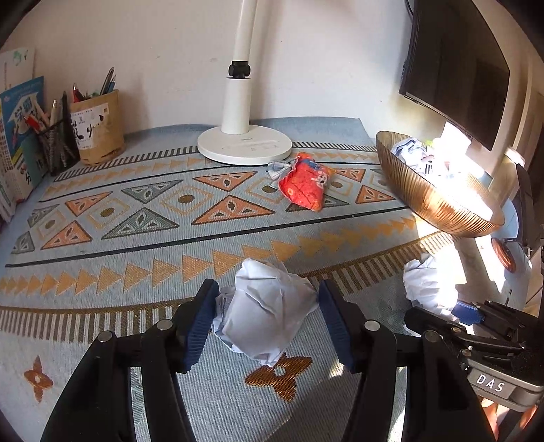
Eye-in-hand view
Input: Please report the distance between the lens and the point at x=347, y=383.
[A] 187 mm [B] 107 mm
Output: B
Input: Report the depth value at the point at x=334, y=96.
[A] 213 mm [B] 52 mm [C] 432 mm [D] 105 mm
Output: C
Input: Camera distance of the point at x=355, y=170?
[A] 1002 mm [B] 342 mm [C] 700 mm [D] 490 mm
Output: B
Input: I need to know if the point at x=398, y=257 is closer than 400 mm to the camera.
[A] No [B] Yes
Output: B
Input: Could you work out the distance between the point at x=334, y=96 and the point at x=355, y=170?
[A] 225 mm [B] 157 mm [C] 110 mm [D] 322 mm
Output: A
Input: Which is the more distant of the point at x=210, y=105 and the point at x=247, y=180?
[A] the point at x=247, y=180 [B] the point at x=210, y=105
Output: B
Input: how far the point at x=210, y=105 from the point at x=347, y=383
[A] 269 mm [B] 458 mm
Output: B
